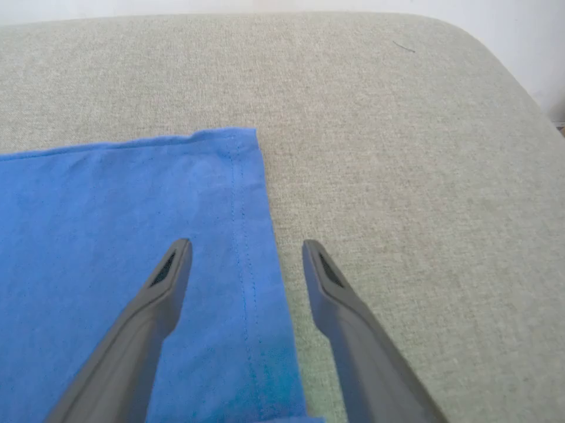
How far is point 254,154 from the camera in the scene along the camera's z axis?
6.51 inches

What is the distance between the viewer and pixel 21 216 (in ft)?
0.410

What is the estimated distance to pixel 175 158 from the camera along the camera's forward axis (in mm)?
157

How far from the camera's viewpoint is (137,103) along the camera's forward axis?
0.578ft

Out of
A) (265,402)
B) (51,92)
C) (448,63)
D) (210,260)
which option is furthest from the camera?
(448,63)

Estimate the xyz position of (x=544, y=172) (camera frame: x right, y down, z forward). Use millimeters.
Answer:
(171, -26, 205)

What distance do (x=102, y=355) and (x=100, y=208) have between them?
0.097 meters

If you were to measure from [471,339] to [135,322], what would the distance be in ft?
0.472

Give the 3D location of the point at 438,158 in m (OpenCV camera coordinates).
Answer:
(0.096, -0.033, 0.192)

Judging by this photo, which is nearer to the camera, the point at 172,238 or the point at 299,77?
the point at 172,238

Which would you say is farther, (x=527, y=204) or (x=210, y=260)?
(x=527, y=204)

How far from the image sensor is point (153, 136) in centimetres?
16.3

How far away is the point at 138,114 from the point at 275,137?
87 millimetres

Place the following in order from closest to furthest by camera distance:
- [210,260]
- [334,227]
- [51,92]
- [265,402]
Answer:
[265,402], [210,260], [334,227], [51,92]

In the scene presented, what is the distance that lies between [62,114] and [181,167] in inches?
3.49

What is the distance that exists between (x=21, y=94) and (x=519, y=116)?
1.181 ft

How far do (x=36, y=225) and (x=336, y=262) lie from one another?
145 millimetres

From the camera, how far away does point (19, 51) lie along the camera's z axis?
196 mm

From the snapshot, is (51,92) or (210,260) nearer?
(210,260)

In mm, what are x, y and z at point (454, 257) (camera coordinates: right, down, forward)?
(86, 23, 157)

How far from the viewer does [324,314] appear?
3.41 inches

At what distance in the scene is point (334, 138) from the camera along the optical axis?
0.611 feet

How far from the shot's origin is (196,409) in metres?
0.103
